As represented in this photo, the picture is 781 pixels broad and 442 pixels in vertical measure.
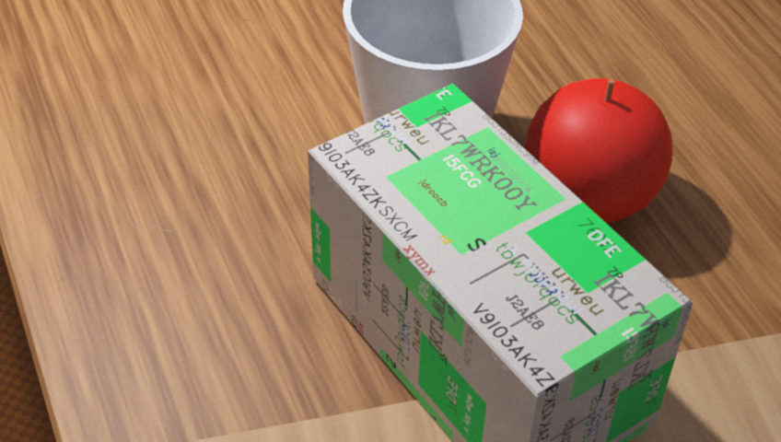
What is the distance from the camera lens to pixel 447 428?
459 mm

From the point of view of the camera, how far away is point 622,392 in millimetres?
426

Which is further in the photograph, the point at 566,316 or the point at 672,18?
the point at 672,18

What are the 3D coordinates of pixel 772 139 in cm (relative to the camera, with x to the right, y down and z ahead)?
(17.5, -3.7, 57.5)

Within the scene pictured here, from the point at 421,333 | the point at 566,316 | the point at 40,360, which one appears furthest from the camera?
the point at 40,360

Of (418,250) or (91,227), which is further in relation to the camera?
(91,227)

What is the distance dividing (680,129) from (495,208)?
17.4 cm

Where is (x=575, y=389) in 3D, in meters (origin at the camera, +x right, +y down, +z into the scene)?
(0.059, 0.054, 0.400)

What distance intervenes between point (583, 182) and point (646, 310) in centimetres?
10.3

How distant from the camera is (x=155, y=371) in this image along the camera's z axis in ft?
1.578

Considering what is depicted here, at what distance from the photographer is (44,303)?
50.3 cm

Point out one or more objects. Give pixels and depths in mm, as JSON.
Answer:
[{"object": "box", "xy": [489, 280], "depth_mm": 417}]

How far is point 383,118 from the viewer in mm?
469

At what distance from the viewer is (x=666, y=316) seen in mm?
408

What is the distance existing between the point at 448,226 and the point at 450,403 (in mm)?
65

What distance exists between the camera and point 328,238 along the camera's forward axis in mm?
478

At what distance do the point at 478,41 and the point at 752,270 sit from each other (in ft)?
0.501

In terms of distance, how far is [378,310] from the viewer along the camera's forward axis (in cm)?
46.6
